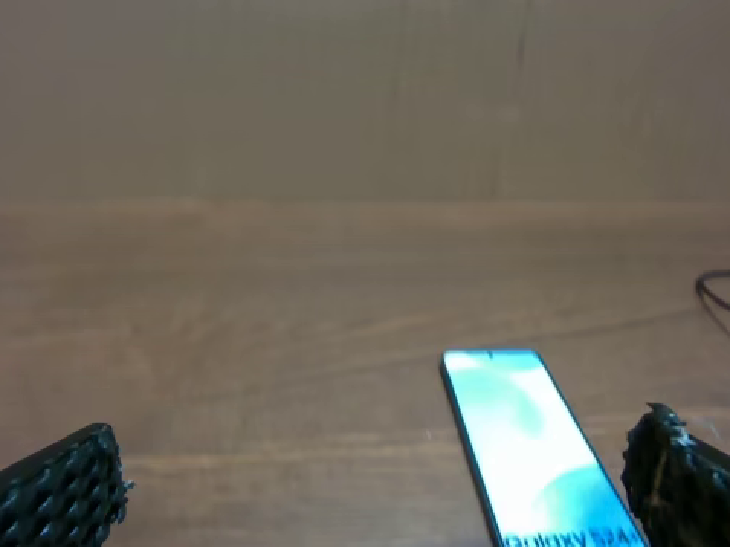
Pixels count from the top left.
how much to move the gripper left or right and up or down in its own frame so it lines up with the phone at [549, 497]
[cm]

It's 10.2 cm right and 15.3 cm down in the gripper's frame.

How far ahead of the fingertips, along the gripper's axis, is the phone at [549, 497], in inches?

Around 4.6 in to go.

